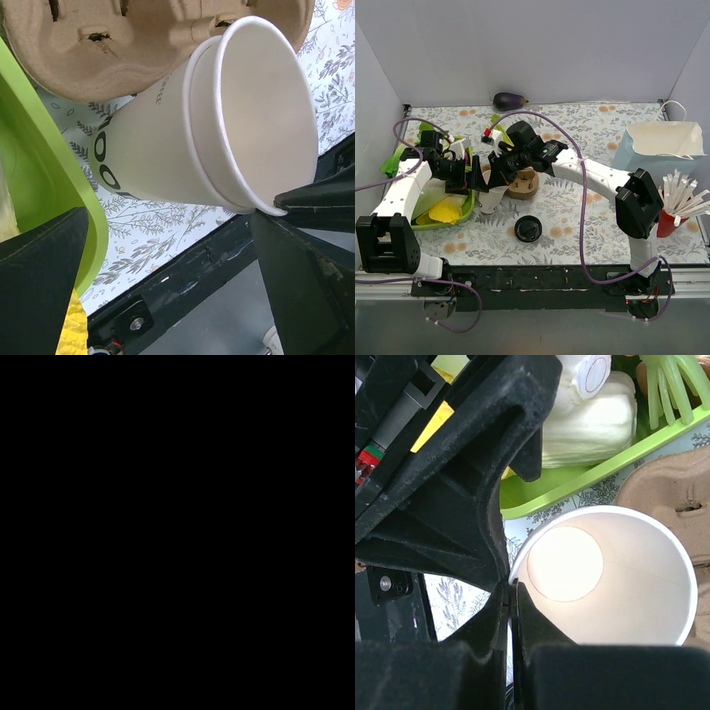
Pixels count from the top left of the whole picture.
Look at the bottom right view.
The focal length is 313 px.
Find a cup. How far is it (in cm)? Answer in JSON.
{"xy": [617, 585], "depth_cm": 18.6}
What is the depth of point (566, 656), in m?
0.033
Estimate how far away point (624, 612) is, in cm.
17.8
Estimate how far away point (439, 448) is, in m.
0.070
